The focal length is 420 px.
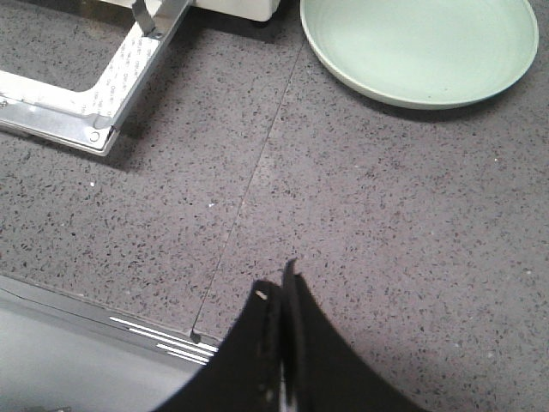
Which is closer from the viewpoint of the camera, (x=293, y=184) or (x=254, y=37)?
(x=293, y=184)

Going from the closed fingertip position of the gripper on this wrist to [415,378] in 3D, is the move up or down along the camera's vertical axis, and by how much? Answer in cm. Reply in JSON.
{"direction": "down", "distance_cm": 7.7}

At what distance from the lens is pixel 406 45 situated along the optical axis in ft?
1.217

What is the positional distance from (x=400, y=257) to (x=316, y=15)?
223 millimetres

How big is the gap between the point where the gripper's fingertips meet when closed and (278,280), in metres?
0.164

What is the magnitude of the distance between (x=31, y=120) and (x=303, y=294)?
0.877ft

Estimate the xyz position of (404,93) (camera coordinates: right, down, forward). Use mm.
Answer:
(108, -84, 345)

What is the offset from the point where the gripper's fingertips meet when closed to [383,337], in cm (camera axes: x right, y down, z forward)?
(6.6, 5.6, 14.7)

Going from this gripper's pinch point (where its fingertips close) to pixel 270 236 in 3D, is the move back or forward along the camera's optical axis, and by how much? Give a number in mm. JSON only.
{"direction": "forward", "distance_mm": 176}

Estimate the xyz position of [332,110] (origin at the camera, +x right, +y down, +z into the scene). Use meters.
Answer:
(0.049, -0.070, 0.343)

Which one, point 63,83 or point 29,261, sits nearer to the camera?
point 29,261

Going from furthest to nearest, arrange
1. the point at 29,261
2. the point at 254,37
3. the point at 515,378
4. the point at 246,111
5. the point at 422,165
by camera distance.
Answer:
the point at 254,37
the point at 246,111
the point at 422,165
the point at 29,261
the point at 515,378

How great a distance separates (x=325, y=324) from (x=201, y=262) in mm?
205

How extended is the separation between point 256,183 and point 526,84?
0.805 ft

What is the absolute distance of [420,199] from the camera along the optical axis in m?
0.308

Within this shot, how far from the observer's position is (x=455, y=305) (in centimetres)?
27.3

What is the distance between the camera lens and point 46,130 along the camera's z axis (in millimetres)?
288

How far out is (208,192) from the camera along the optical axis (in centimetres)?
30.7

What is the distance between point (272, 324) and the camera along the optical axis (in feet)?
0.290

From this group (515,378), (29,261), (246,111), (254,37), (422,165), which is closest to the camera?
(515,378)

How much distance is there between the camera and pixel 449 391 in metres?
0.250

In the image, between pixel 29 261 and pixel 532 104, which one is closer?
pixel 29 261

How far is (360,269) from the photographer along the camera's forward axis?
28.3cm

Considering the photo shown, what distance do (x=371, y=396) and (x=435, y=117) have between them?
31.5 cm

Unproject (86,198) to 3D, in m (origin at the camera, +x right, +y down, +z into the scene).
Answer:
(-0.133, 0.002, 0.303)

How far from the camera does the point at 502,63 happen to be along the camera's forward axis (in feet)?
1.163

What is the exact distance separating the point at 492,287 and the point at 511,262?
0.024 m
